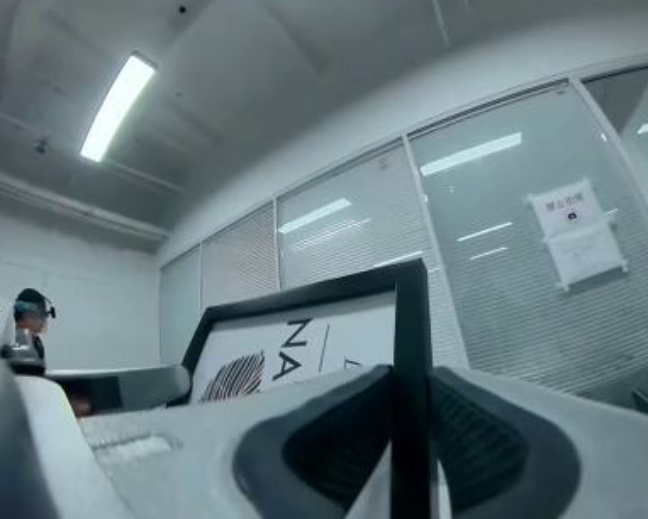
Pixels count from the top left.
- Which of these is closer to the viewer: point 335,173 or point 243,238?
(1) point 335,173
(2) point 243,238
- (1) point 335,173
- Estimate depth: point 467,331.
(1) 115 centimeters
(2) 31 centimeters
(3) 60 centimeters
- (1) 115 centimeters
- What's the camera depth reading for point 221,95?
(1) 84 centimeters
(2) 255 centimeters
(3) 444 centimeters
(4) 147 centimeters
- (2) 255 centimeters
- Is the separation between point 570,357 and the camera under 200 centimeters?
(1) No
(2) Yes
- (2) Yes
